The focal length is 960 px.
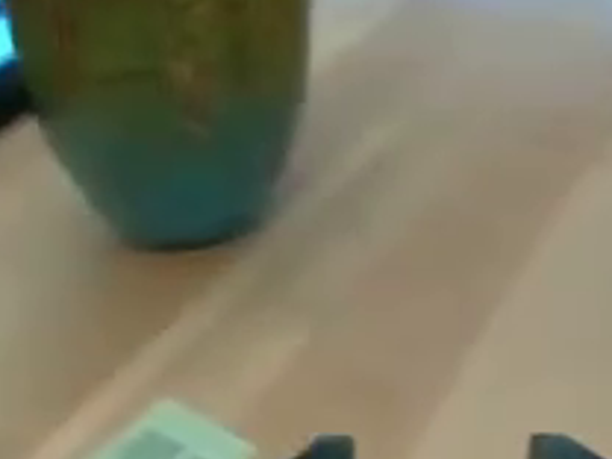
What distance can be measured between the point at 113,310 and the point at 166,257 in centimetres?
3.4

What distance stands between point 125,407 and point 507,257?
144 mm

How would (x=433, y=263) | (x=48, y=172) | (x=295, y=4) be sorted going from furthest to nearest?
(x=48, y=172), (x=433, y=263), (x=295, y=4)

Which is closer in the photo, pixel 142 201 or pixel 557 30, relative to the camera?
pixel 142 201

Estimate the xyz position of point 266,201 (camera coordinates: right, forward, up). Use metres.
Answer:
(-0.015, 0.354, 0.010)

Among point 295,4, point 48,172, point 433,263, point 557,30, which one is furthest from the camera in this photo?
point 557,30

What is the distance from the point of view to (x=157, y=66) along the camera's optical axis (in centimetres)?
28.9

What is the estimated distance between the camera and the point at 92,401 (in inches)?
11.19

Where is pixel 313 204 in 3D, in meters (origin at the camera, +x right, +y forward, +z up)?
(0.003, 0.372, 0.009)

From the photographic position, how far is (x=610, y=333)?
0.298m

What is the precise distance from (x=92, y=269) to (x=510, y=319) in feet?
0.484

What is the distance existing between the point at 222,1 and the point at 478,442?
147 mm

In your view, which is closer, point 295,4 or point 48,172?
point 295,4

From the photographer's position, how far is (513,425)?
0.875 ft

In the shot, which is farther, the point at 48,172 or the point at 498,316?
the point at 48,172

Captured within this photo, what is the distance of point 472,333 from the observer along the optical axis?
301 millimetres

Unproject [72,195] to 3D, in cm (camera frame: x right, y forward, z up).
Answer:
(-9.4, 38.7, 1.3)

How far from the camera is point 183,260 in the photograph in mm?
345

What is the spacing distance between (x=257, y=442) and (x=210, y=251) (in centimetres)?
9.9

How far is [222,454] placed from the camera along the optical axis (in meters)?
0.262

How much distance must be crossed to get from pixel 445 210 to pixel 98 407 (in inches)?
6.05

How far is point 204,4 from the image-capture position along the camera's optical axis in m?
0.282

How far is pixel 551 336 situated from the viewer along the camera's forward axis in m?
0.299
